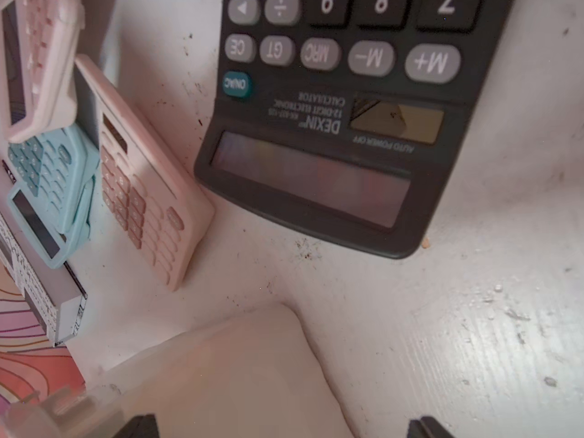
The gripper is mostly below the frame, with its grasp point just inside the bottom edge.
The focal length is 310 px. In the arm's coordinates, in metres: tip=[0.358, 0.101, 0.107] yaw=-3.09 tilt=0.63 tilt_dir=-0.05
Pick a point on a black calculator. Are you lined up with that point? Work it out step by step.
Black calculator: at (353, 72)
Where the gripper would land, going straight down: (395, 300)
Offset right in the image ≈ -0.020 m
Offset up in the image ≈ 0.100 m
Image right, in the arm's axes = (cos(yaw), sin(yaw)) = (cos(-3.09), sin(-3.09)) = (-0.999, -0.052)
Image up, in the arm's axes = (-sin(yaw), cos(yaw)) = (0.052, -0.999)
Move = offset right · image right + offset up · image up = -0.020 · (-0.999, -0.052) + 0.100 · (0.052, -0.999) = (0.025, -0.099) m
New position = tip + move = (0.358, 0.101) + (0.025, -0.099) = (0.383, 0.002) m
Length of the move = √(0.025² + (-0.099)²) = 0.102 m
Lined up (within 0.02 m)? 0.102 ≥ 0.02, so no
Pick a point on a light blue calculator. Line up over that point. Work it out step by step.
Light blue calculator: at (55, 161)
Where the gripper would land, going straight down: (395, 300)
Offset right in the image ≈ -0.326 m
Offset up in the image ≈ 0.050 m
Image right, in the arm's axes = (cos(yaw), sin(yaw)) = (cos(-3.09), sin(-3.09)) = (-0.999, -0.052)
Image up, in the arm's axes = (-sin(yaw), cos(yaw)) = (0.052, -0.999)
Move = offset right · image right + offset up · image up = -0.326 · (-0.999, -0.052) + 0.050 · (0.052, -0.999) = (0.328, -0.033) m
New position = tip + move = (0.358, 0.101) + (0.328, -0.033) = (0.686, 0.068) m
Length of the move = √(0.328² + (-0.033)²) = 0.330 m
Already lined up (within 0.02 m)? 0.330 ≥ 0.02, so no
